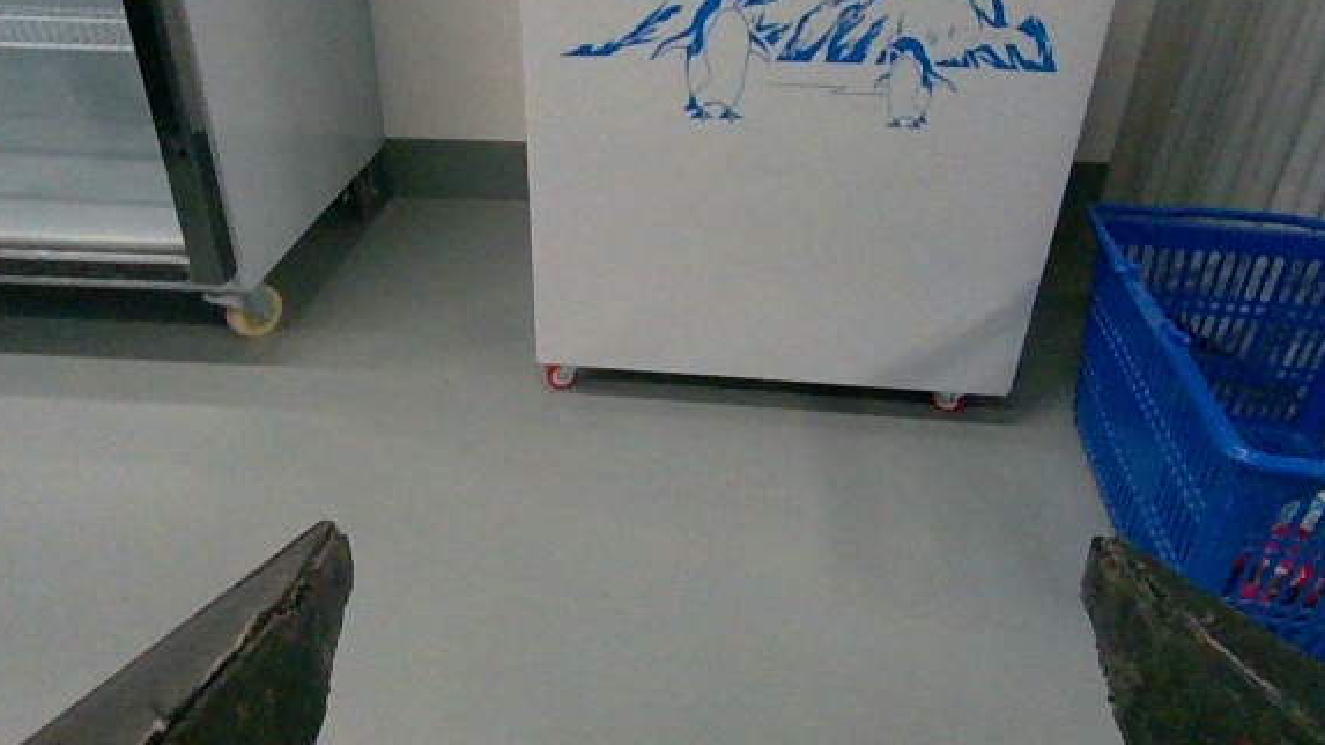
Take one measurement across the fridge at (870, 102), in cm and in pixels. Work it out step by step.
Real span ≈ 49.5 cm
Opposite edges: (528, 102), (1085, 102)
Span in pixels = 1085 − 528 = 557 px
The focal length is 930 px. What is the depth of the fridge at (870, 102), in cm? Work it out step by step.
Depth = focal length × real span ÷ span in pixels = 930 × 49.5 ÷ 557 = 82.6 cm
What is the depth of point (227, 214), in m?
0.91
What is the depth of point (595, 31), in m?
0.81
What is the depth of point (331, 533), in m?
0.10
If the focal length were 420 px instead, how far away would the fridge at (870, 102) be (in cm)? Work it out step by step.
Depth = focal length × real span ÷ span in pixels = 420 × 49.5 ÷ 557 = 37.3 cm
